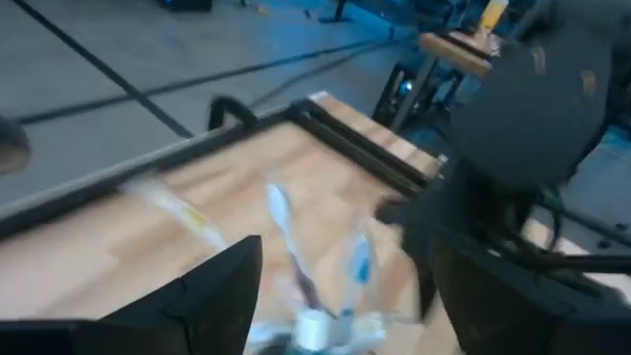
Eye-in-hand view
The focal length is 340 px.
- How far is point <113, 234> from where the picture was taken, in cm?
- Point <113, 234> sits about 38.8 centimeters away.
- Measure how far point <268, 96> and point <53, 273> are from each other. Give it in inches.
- Estimated: 93.0 inches.
